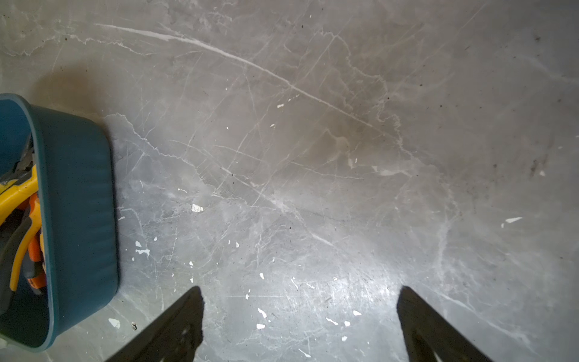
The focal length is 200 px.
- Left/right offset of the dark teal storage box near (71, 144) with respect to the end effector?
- About 23.5 centimeters to the left, I think.
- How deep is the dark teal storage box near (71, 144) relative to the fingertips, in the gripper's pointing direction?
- The dark teal storage box near (71, 144): 14.0 centimeters.
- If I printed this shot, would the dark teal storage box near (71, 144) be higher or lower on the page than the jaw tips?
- In the shot, the dark teal storage box near (71, 144) appears higher than the jaw tips.
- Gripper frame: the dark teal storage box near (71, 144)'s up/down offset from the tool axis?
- Should be 2.7 centimeters up.
